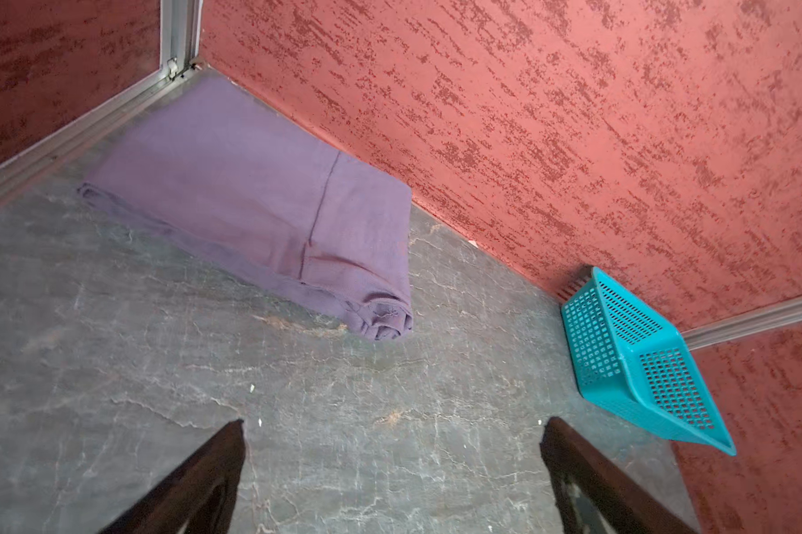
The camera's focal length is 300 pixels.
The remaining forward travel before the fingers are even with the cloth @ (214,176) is 10.7 inches.
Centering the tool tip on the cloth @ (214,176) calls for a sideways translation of 7.7 inches left.
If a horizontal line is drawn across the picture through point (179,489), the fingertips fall above it.
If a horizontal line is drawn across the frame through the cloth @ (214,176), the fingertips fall below it.
